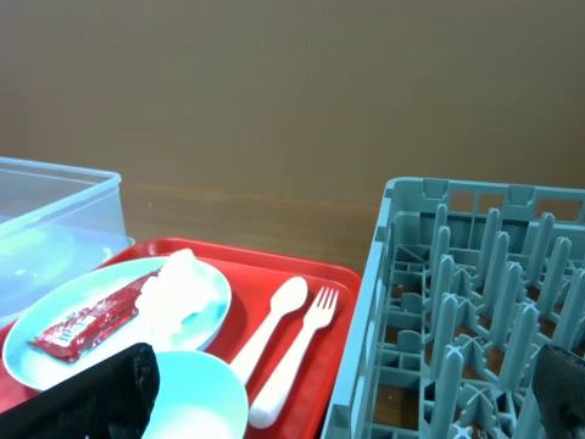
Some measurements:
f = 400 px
Operator: Is the red sachet wrapper to your left, gripper-wise?
Robot: Yes
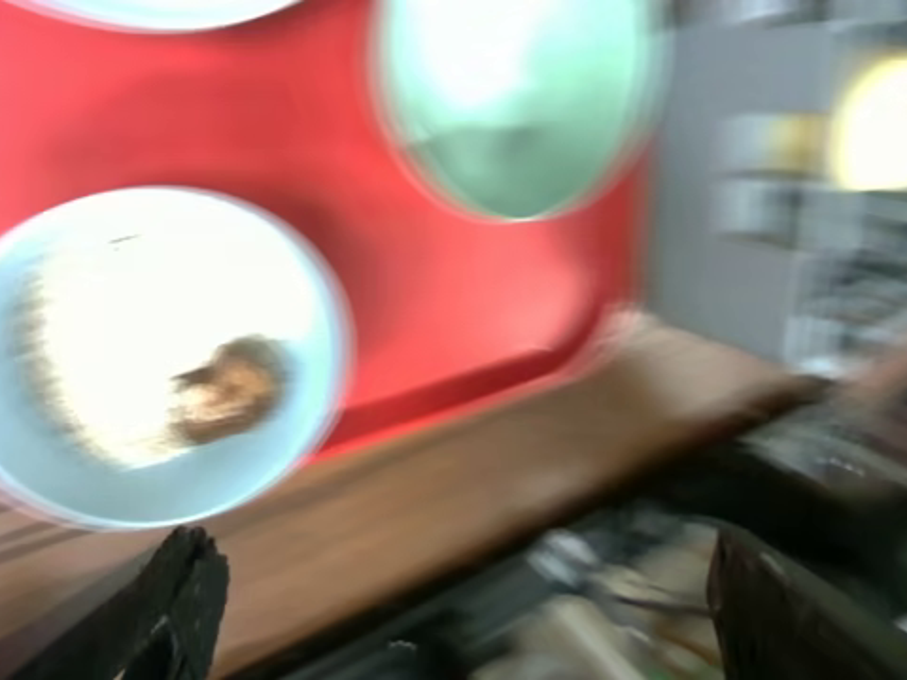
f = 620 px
Operator: Is the small pale blue bowl at (10, 446) to your left, gripper-wise?
Robot: Yes
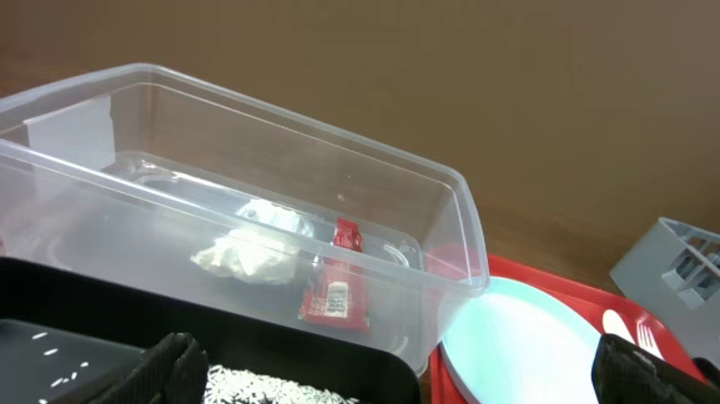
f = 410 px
Operator: Is the red sachet wrapper to your left, gripper-wise?
Robot: Yes
